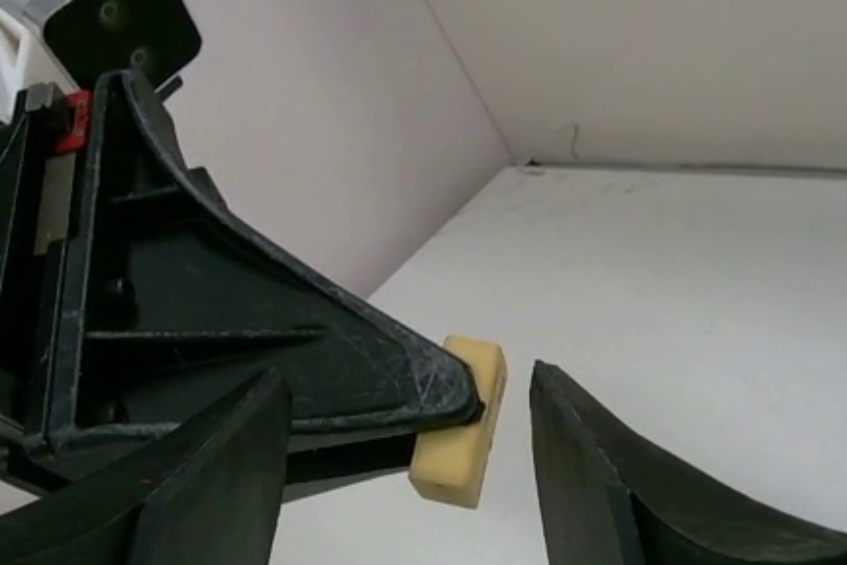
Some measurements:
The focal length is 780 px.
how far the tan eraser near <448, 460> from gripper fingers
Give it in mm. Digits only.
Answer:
20
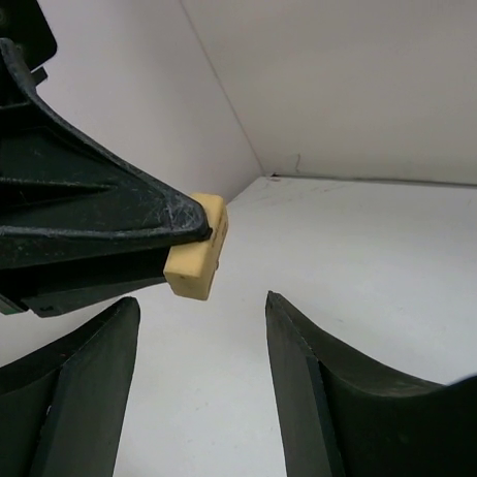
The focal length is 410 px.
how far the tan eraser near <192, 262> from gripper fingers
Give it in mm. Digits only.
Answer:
22
